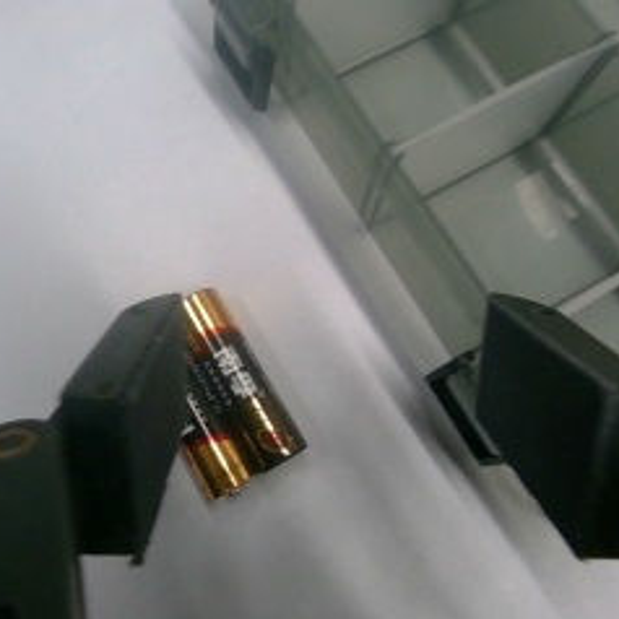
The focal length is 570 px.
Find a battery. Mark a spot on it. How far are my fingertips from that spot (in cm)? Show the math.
Where the fingertips would meet: at (324, 344), depth ≈ 11.2 cm
Battery: at (224, 370), depth ≈ 14.2 cm
Ahead = object depth − fingertip depth = 14.2 − 11.2 = 3.0 cm
Right of the fingertips ≈ -2.3 cm
Down from the fingertips ≈ 0.8 cm
Total distance = √(ahead² + right² + down²) = √(3.0² + (-2.3)² + 0.8²) = 3.9 cm
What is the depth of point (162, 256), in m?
0.165
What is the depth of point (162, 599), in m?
0.143
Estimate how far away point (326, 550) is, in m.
0.145
